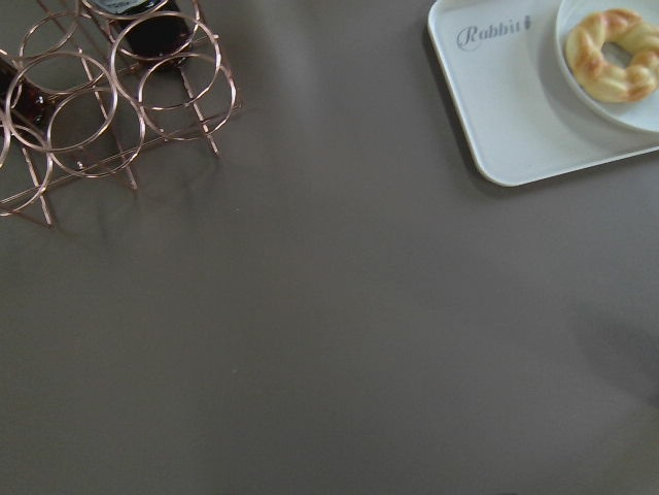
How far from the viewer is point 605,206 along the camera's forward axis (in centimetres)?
50.7

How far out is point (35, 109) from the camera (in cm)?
47.6

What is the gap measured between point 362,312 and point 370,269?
44 mm

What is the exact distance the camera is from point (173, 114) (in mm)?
498

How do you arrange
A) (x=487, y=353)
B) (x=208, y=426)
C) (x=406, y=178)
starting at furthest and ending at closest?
(x=406, y=178) → (x=487, y=353) → (x=208, y=426)

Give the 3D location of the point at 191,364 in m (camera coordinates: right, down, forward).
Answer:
(-0.129, 0.106, 0.444)

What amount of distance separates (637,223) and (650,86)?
140 millimetres

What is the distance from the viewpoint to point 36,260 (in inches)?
17.92

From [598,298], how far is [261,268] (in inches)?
13.46

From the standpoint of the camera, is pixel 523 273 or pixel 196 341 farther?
pixel 523 273

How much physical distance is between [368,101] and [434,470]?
372 millimetres

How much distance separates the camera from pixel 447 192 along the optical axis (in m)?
0.497

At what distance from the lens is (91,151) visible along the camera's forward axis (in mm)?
483

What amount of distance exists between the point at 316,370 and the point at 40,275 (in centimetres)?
27.6

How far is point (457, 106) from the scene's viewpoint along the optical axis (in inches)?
20.16

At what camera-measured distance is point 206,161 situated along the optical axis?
1.604 feet

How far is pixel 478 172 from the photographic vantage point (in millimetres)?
503

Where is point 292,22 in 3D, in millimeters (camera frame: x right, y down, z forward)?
(-41, -252, 529)

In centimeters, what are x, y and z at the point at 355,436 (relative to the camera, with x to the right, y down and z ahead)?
(2.4, 17.1, 44.0)

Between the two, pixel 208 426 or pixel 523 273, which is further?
pixel 523 273

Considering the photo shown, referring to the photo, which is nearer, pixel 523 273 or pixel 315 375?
pixel 315 375

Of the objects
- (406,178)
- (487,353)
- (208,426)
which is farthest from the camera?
(406,178)

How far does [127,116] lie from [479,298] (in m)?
0.404
